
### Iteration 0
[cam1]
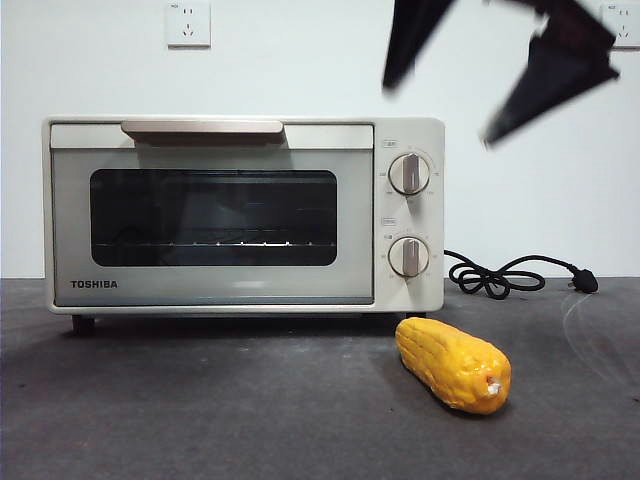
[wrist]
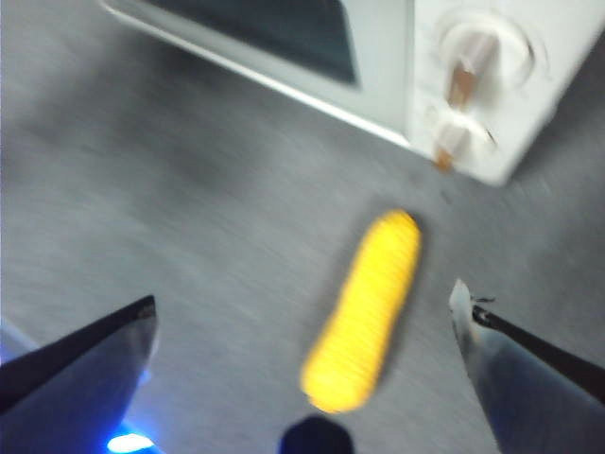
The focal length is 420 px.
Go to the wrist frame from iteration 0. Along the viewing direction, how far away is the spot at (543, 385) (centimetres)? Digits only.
9.1

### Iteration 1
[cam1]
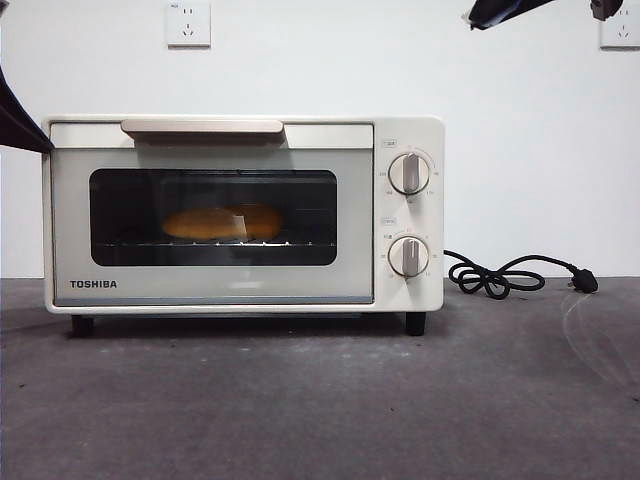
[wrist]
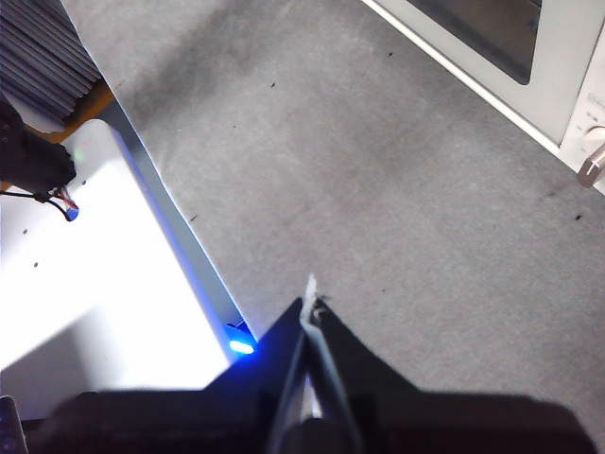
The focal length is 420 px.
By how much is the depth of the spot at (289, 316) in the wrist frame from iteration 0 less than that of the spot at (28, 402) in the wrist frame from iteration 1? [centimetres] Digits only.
12.2
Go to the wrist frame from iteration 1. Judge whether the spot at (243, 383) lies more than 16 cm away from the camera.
Nope
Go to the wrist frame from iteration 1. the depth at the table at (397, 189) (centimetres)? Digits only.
36.3
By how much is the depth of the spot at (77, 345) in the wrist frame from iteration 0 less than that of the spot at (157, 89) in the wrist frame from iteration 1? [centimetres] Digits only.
40.5
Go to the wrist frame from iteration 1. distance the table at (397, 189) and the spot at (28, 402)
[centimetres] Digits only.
41.8
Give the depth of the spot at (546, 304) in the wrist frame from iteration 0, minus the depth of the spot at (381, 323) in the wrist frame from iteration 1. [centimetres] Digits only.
-6.1
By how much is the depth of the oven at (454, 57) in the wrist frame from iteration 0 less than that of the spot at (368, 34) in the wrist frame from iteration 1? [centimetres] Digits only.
26.4
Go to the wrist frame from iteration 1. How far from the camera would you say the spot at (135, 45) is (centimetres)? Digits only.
53.5
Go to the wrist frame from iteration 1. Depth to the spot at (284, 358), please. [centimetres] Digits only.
9.0
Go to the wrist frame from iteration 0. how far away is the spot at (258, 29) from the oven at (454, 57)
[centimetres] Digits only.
13.5
